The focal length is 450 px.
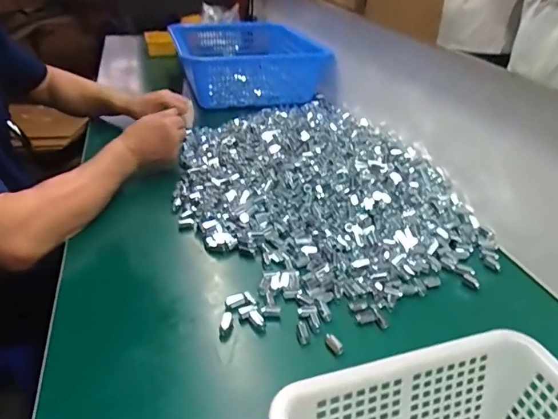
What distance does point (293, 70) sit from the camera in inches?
42.70

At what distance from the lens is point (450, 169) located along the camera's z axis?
2.389 feet

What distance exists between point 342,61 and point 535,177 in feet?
2.002

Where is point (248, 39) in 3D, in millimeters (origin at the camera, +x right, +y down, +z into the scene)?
(-97, -538, 1444)

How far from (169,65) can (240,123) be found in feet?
2.749

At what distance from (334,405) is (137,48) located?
67.25 inches

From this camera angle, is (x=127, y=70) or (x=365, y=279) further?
(x=127, y=70)

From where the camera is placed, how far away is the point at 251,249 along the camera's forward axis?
0.604 m

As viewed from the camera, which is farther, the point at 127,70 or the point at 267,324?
the point at 127,70

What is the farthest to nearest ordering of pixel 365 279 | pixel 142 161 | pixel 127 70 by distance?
pixel 127 70
pixel 142 161
pixel 365 279

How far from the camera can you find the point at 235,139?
2.615 ft

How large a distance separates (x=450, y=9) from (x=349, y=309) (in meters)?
1.305

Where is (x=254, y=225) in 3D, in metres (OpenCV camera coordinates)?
(-0.034, 0.022, 0.634)

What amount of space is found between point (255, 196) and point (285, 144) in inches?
6.36

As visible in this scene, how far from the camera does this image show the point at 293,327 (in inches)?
19.59

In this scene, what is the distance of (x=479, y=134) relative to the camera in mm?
688

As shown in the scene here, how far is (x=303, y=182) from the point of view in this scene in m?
0.703

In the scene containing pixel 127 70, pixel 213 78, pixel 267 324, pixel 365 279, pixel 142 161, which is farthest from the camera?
pixel 127 70

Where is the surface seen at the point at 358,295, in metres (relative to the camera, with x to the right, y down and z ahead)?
(0.094, 0.101, 0.537)

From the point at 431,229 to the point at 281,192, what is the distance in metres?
0.223

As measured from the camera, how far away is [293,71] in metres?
1.087

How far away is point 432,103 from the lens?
2.527ft

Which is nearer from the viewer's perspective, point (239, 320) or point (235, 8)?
point (239, 320)
